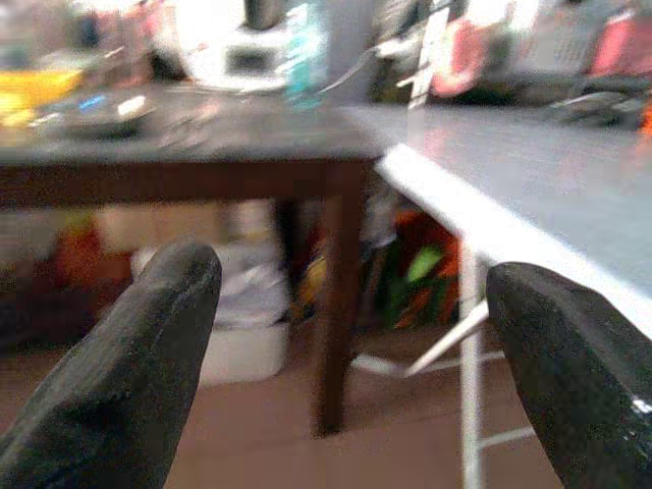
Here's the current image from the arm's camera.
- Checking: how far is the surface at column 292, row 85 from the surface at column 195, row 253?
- Roughly 31.9 inches.
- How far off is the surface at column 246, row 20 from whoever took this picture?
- Close to 36.5 inches.
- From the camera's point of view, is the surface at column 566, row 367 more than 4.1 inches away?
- No
